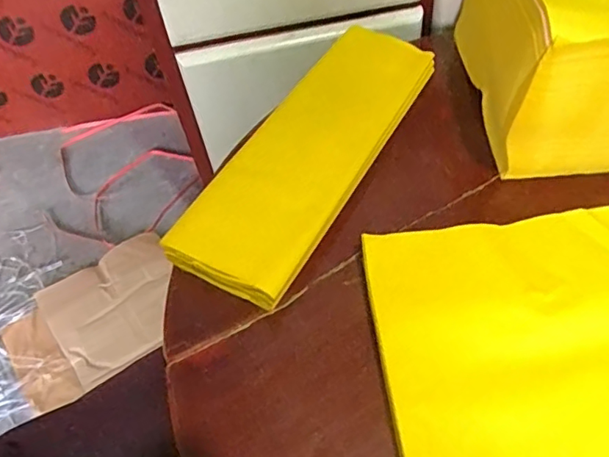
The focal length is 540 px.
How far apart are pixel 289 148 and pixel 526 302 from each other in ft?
0.845

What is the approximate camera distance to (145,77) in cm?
135.1

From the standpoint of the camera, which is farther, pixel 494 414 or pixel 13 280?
pixel 13 280

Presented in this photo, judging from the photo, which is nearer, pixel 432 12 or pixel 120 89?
pixel 432 12

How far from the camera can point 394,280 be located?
0.444 m

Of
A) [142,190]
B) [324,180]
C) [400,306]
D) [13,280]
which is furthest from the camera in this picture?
[142,190]

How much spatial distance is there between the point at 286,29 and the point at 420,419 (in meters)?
0.530

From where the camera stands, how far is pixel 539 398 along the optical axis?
383mm

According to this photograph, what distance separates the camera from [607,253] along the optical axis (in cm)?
44.0

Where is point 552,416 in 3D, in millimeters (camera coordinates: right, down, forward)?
(173, 131, 376)

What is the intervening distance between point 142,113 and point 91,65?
0.545 ft

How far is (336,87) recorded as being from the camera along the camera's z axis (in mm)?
574

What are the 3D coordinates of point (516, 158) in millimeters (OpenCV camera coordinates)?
(203, -67, 515)

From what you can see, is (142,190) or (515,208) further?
(142,190)

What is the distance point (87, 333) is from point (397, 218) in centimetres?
73.0

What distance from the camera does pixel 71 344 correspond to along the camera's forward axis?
1.005 m

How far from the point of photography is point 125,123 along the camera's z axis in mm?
1388

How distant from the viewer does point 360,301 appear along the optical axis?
0.458m

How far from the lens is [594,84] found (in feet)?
1.369

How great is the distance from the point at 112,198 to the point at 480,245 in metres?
1.012

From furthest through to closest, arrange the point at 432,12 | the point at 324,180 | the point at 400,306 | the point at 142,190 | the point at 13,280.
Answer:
1. the point at 142,190
2. the point at 13,280
3. the point at 432,12
4. the point at 324,180
5. the point at 400,306

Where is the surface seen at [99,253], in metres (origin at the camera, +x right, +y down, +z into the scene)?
(-0.437, 0.054, 1.152)

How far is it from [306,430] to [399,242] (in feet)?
0.564
